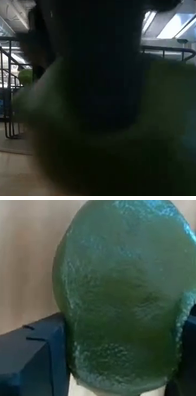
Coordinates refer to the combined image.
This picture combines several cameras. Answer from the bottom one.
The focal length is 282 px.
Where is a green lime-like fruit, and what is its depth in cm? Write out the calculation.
Pixel: (129, 288)
Edge pixels: (52, 272), (189, 310)
Apparent span = √((189 − 52)² + (310 − 272)²) = 142 px
Physical span ≈ 4.6 cm
Depth = focal length × physical span / apparent span = 282 × 4.6 / 142 = 9.1 cm
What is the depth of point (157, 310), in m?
0.088
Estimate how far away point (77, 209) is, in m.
0.126
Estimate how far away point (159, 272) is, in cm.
8.7
